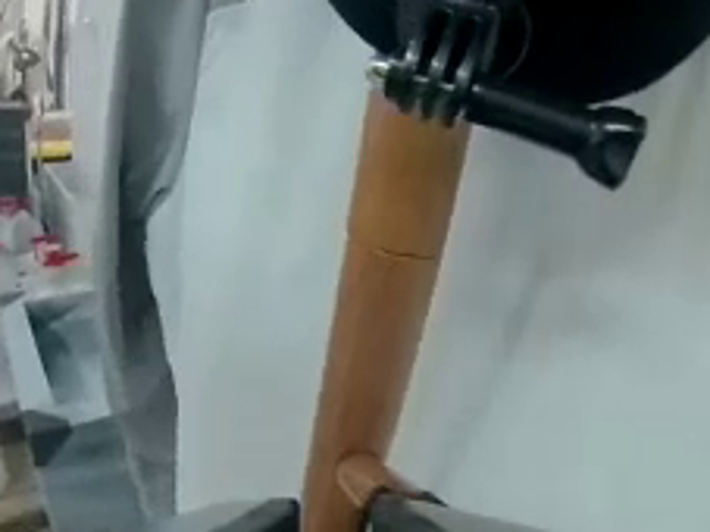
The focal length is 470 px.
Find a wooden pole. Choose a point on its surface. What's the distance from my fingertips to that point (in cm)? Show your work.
Where the fingertips would meet: at (306, 494), depth ≈ 10.7 cm
Wooden pole: at (408, 167), depth ≈ 12.7 cm
Forward = object depth - fingertip depth = 12.7 - 10.7 = 2.0 cm
Right of the fingertips ≈ 2.7 cm
Down from the fingertips ≈ -8.2 cm
Straight-line distance = √(forward² + right² + down²) = √(2.0² + 2.7² + (-8.2)²) = 8.9 cm
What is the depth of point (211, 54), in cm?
20.4
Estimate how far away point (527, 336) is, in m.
0.160
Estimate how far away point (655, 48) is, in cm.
8.6
